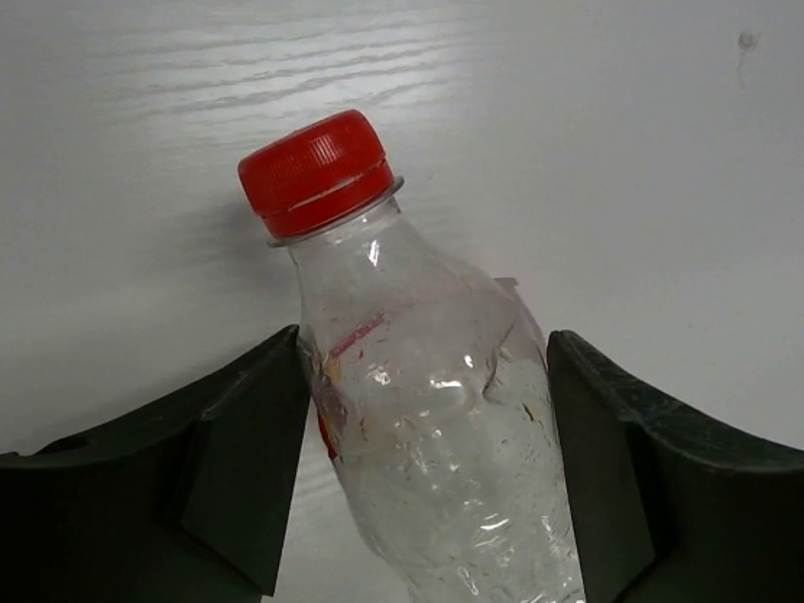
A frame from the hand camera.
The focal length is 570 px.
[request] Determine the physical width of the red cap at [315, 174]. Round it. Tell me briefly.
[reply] That'd be about 0.02 m.
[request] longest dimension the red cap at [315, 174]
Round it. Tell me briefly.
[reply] 0.03 m, roughly.
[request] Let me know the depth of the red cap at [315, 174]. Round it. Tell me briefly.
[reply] About 0.11 m from the camera.
